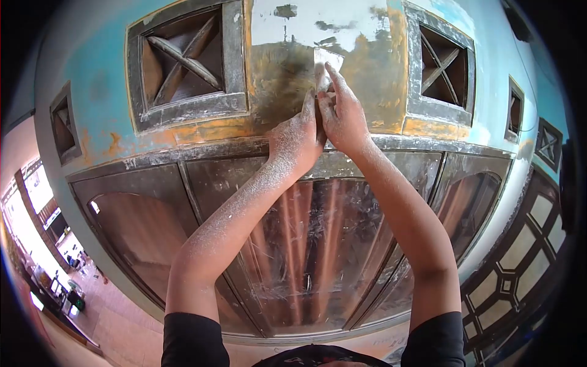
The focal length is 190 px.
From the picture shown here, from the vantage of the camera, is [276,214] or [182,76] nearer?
[182,76]

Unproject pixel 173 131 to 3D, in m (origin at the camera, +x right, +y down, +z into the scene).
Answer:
(-0.259, -0.127, 0.361)

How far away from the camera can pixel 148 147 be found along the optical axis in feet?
1.242

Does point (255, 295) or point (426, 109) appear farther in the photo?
point (255, 295)

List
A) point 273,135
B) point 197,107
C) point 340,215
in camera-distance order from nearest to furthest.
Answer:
point 273,135
point 197,107
point 340,215

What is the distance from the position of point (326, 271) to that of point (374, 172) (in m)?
0.861

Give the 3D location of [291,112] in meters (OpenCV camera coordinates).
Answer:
(0.010, -0.149, 0.360)

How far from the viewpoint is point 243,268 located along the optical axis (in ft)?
2.090

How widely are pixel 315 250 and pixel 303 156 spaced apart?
28.44 inches

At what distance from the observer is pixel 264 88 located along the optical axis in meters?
0.332

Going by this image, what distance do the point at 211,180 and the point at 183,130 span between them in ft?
0.473

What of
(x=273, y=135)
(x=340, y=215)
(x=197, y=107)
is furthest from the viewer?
(x=340, y=215)

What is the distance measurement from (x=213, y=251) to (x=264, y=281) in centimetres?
88.0

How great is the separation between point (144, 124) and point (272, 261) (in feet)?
2.757

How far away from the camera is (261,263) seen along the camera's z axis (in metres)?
0.924

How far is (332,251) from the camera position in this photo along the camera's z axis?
0.874 meters

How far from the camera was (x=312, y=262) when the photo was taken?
3.124 ft

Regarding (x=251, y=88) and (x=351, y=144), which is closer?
(x=351, y=144)

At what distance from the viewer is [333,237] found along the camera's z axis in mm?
819

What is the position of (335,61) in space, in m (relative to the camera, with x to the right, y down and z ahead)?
(0.086, -0.220, 0.269)

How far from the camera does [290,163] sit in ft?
0.946

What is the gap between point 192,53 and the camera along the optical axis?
305 mm

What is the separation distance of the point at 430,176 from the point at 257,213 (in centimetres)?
52.4
